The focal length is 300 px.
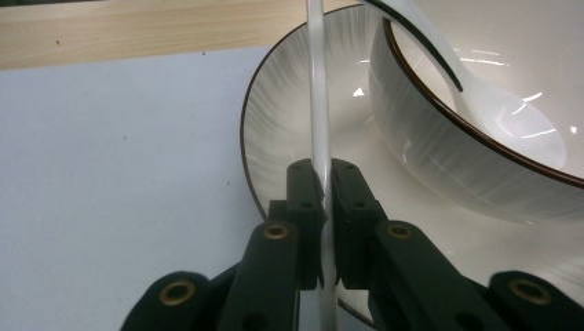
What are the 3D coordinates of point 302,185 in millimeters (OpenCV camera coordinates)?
(3, 6, 86)

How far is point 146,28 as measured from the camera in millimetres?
236

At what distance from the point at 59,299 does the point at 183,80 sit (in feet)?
0.41

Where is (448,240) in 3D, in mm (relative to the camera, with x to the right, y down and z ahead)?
(71, 34, 135)

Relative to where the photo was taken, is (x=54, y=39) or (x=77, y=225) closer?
(x=77, y=225)

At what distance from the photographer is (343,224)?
0.08 metres

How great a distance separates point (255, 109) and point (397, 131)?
2.55 inches

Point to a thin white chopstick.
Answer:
(317, 104)

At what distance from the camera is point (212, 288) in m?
0.06

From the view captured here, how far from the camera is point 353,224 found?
74 millimetres

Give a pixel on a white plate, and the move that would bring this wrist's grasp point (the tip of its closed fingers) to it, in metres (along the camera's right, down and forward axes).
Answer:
(276, 124), offset (-0.018, -0.028, 0.036)

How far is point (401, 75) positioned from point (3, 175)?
17.8 centimetres

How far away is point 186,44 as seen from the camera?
0.23 meters

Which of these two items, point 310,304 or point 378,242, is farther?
point 310,304

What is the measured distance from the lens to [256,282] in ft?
0.18

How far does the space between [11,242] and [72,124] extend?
0.06 meters

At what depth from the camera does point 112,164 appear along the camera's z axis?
14.8 cm

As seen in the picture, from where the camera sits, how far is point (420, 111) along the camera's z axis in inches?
3.49

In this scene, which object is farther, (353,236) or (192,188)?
(192,188)
